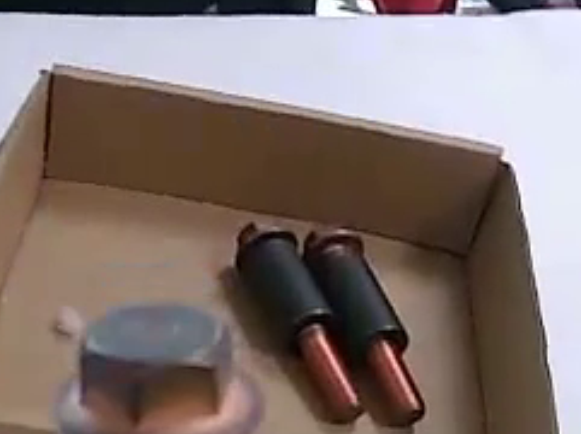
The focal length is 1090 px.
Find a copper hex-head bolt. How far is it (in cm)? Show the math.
Location: (372, 331)
Opposite edges: (338, 341), (395, 313)
Apparent span = √((395 − 338)² + (341 − 313)²) = 64 px
True span ≈ 2.0 cm
Depth = focal length × true span / apparent span = 1090 × 2.0 / 64 = 34.1 cm
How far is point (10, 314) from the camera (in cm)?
33.9
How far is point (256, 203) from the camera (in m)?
0.395
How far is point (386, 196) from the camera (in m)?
0.385
